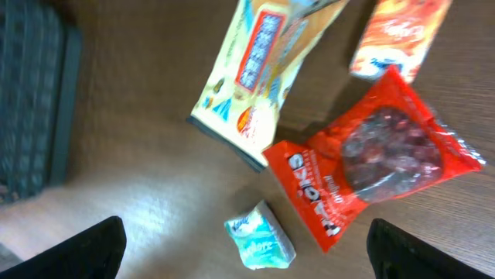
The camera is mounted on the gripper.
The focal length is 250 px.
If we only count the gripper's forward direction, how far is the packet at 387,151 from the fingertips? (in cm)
12.4 centimeters

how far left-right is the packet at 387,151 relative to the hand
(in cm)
right: 12.4 centimeters

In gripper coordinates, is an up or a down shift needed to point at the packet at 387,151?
down

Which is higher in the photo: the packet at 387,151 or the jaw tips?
the packet at 387,151

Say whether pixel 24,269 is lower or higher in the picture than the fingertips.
lower

